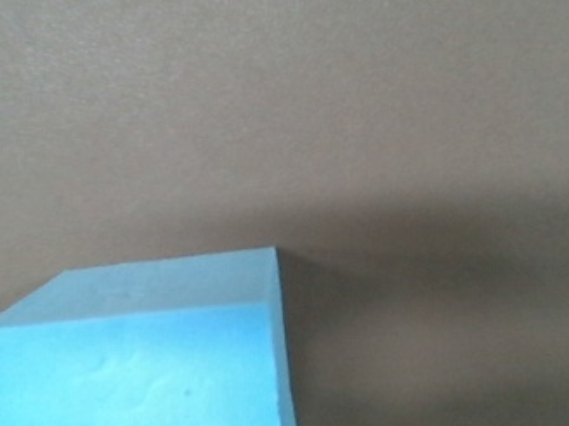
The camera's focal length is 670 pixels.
Going by depth from the camera, is point (177, 210) the nearer one relative to the sky-blue block at (137, 414)?
no

Can you tell me whether point (120, 350) or point (436, 200) is closer to the camera?
point (120, 350)

What's the camera depth reading for point (158, 97) (cm)?
18.3 cm

Report the depth value at point (323, 374). Measure in cm.
19.3 cm

